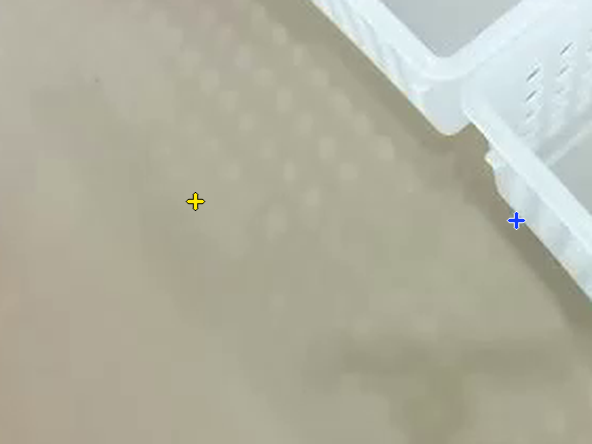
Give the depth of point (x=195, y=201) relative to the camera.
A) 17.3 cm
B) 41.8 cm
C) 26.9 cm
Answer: C) 26.9 cm
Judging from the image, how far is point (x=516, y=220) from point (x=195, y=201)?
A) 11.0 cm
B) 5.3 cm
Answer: A) 11.0 cm
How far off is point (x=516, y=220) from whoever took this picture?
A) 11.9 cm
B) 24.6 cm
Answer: B) 24.6 cm
